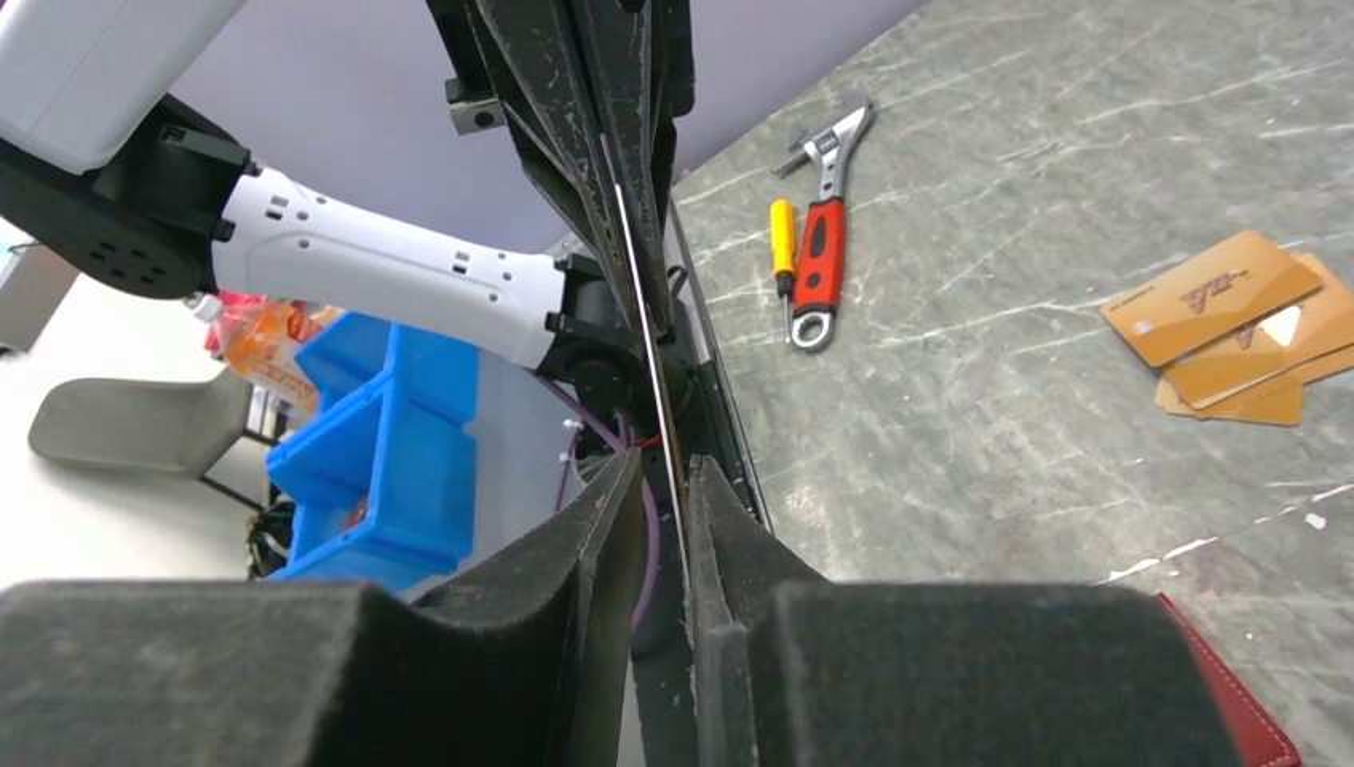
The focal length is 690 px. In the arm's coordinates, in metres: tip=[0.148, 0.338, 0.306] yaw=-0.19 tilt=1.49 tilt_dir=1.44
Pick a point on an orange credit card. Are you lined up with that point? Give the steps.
Orange credit card: at (1243, 278)
Where the gripper would land, going straight down: (1004, 688)
Offset right in the picture ≈ 0.171 m
Offset up in the picture ≈ 0.187 m
Picture right, in the arm's axes = (cos(yaw), sin(yaw)) = (cos(-0.19), sin(-0.19)) = (0.982, -0.189)
Picture up, in the arm's axes = (-sin(yaw), cos(yaw)) = (0.189, 0.982)
Move = offset right × picture right + offset up × picture up = 0.171 × (0.982, -0.189) + 0.187 × (0.189, 0.982) = (0.203, 0.151) m
Goal = tip + move = (0.148, 0.338) + (0.203, 0.151) = (0.351, 0.489) m
Length of the move = √(0.203² + 0.151²) = 0.253 m
Lined up (within 0.02 m)? 0.253 ≥ 0.02, so no
